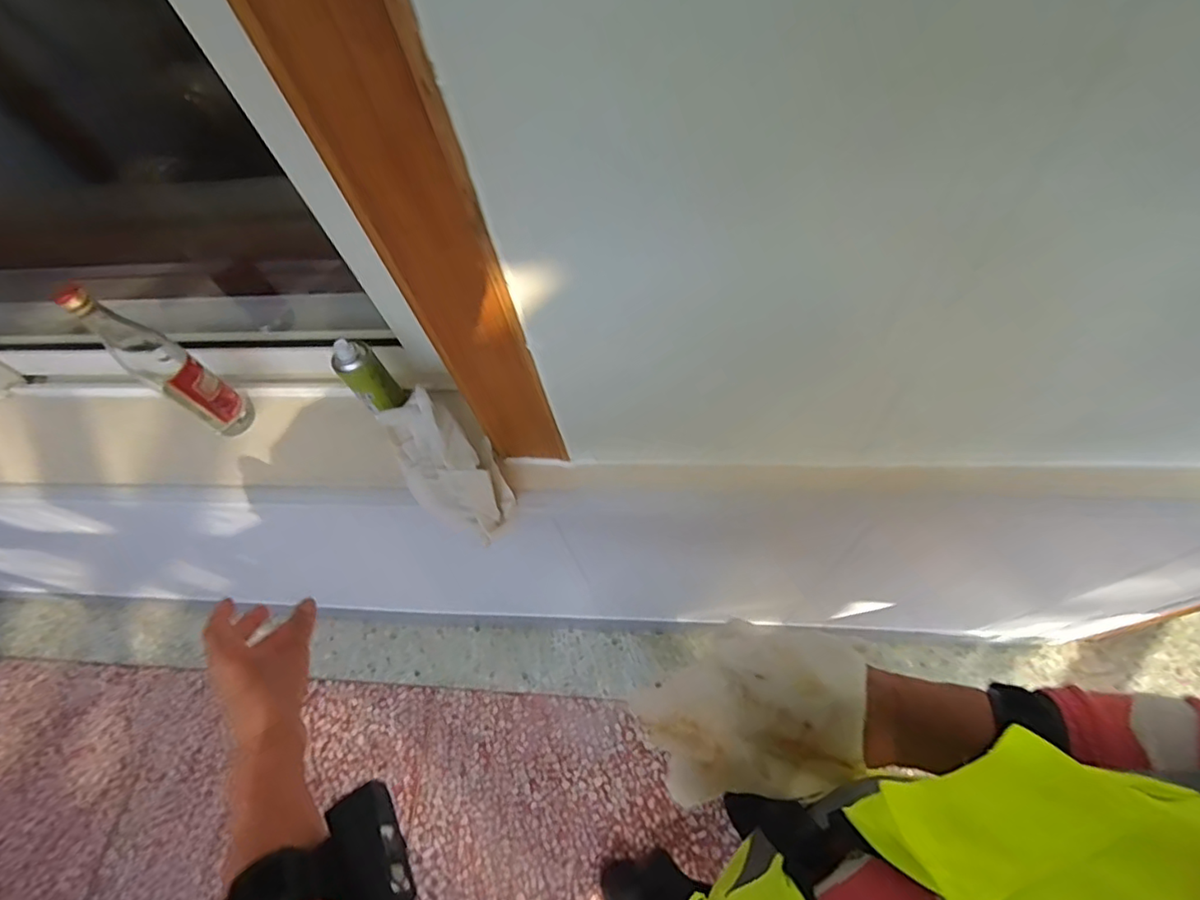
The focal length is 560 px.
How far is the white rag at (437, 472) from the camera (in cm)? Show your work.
Edges: (406, 401), (496, 533)
Real span ≈ 20.5 cm
Span in pixels = √((496 − 406)² + (533 − 401)²) = 160 px
Distance from the camera = focal length × real span ÷ span in pixels = 560 × 20.5 ÷ 160 = 71.8 cm
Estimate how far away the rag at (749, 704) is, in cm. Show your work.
Edges: (629, 707), (866, 707)
Real span ≈ 17.0 cm
Span in pixels = 866 − 629 = 237 px
Distance from the camera = focal length × real span ÷ span in pixels = 560 × 17.0 ÷ 237 = 40.2 cm
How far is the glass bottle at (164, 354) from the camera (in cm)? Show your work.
Edges: (56, 295), (253, 423)
Real span ≈ 30.9 cm
Span in pixels = √((253 − 56)² + (423 − 295)²) = 235 px
Distance from the camera = focal length × real span ÷ span in pixels = 560 × 30.9 ÷ 235 = 73.6 cm
